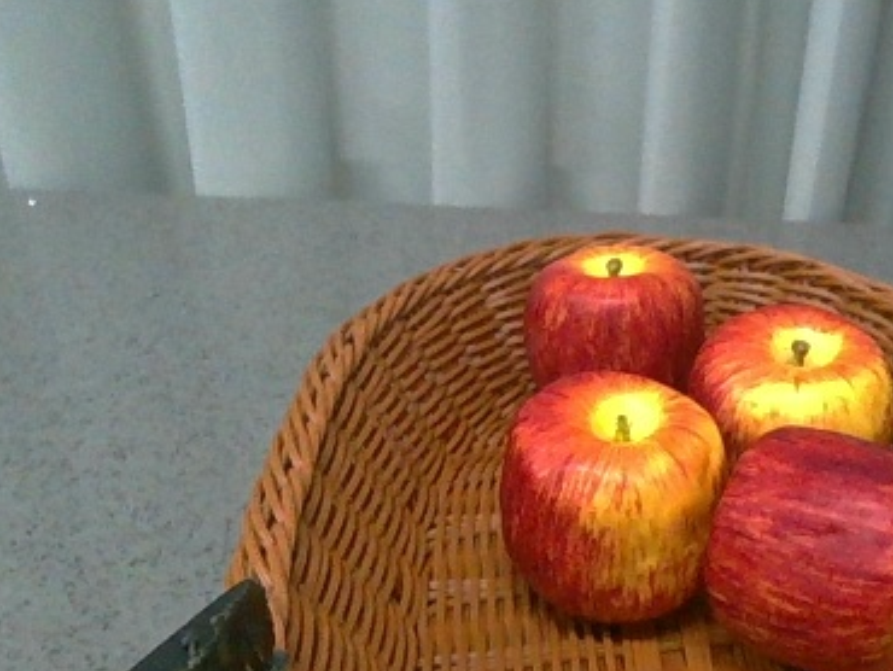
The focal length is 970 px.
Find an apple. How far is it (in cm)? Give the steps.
Position in the image: (831, 553)
Endpoints: (801, 666), (865, 441)
Span in the image = sqrt((865 - 801)^2 + (666 - 441)^2) = 234 px
Physical span: about 6.2 cm
Distance from the camera = focal length * physical span / span in the image = 970 * 6.2 / 234 = 25.7 cm
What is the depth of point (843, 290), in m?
0.39
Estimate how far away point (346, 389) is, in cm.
32.0
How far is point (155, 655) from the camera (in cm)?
8.5
